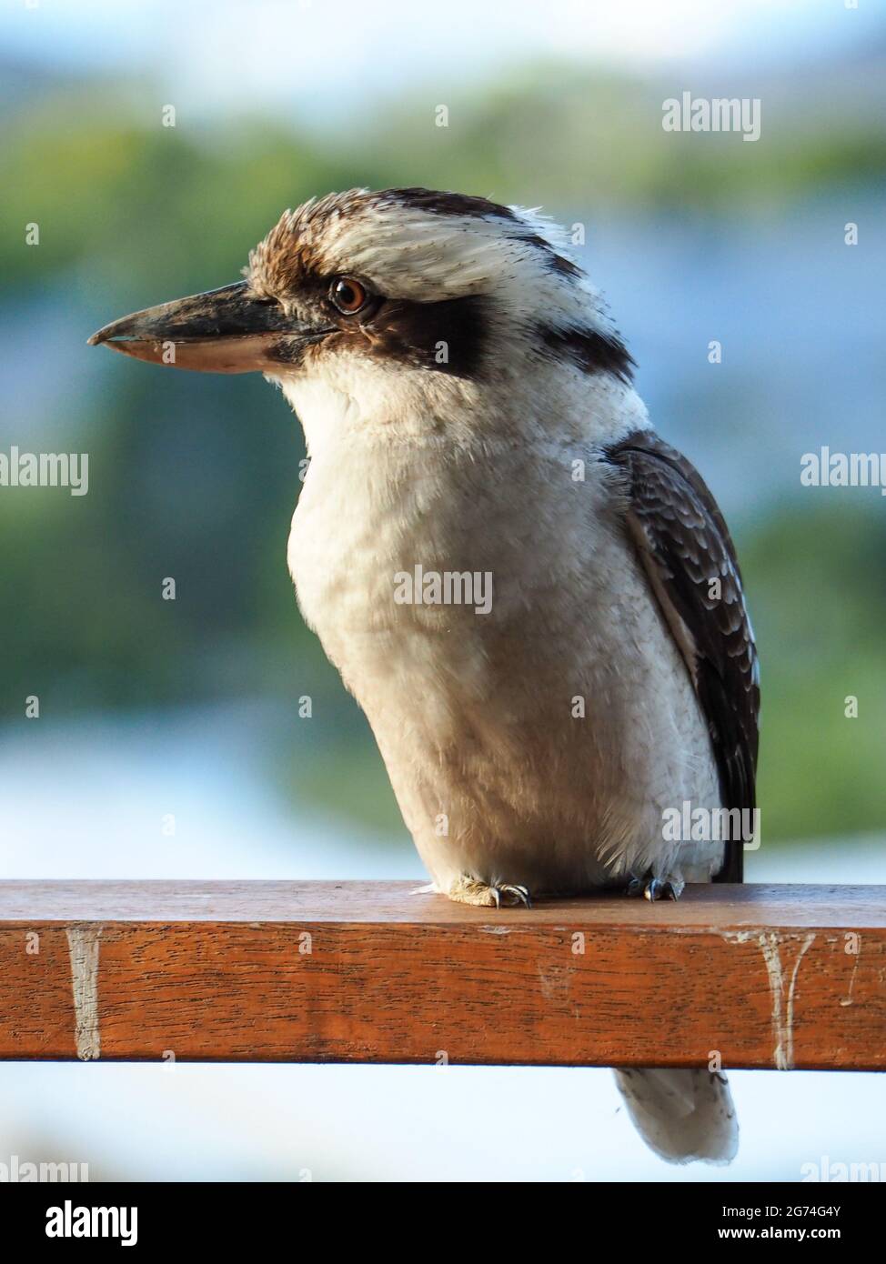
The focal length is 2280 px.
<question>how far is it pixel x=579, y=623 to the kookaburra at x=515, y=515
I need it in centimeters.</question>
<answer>Approximately 4cm.</answer>
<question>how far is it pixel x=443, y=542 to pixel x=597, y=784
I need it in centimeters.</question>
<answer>Approximately 10cm.</answer>
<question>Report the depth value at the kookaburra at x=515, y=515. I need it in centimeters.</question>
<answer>Approximately 73cm.</answer>
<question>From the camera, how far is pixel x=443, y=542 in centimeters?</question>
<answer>Approximately 73cm.</answer>
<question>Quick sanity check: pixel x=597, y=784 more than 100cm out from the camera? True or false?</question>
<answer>False.</answer>
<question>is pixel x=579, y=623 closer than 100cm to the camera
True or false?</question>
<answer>True.</answer>
